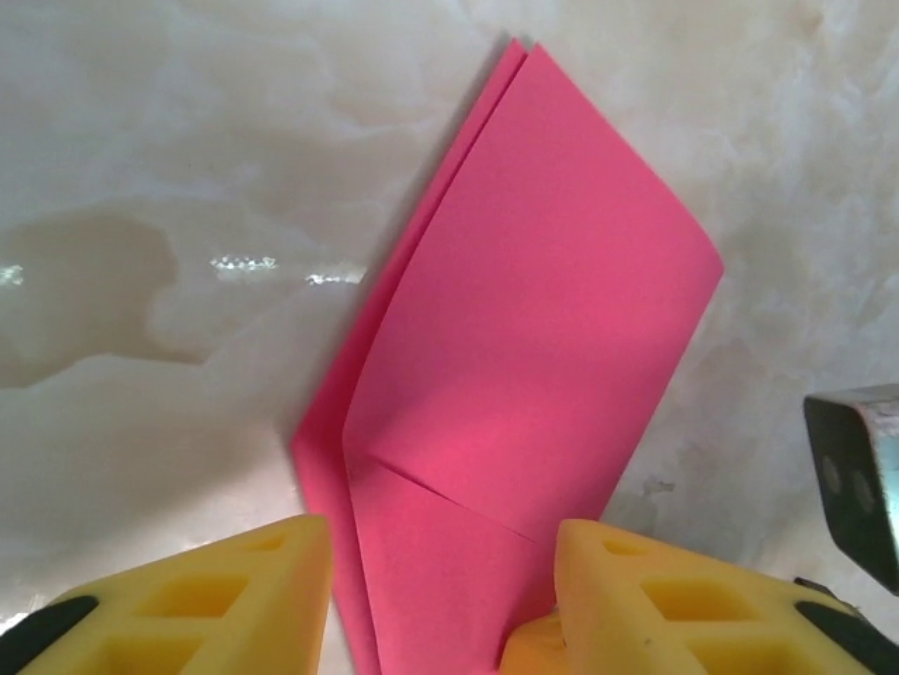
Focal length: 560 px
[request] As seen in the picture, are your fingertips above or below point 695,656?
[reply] above
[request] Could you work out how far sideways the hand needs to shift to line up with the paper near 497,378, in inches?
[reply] 0.5 in right
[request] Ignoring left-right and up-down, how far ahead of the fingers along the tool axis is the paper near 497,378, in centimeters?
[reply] 4.8 cm
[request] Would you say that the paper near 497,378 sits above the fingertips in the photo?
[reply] yes
